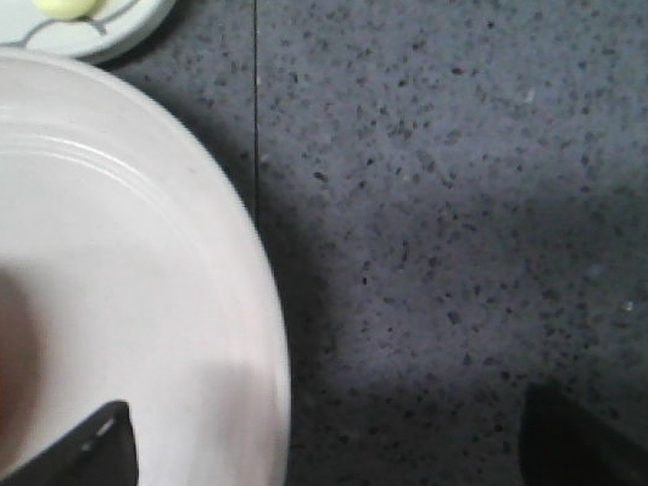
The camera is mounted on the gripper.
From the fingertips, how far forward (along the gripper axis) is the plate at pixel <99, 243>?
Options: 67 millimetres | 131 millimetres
67 millimetres
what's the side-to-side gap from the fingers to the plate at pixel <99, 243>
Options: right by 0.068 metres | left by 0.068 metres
left by 0.068 metres
